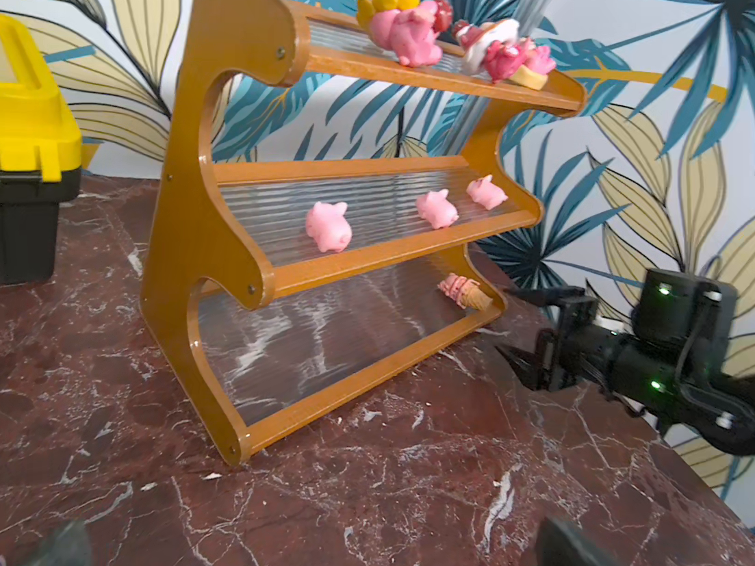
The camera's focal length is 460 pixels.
**Is the gap between the fingertips and the bottom tier at pixel (295,346) smaller than 950 mm?**
yes

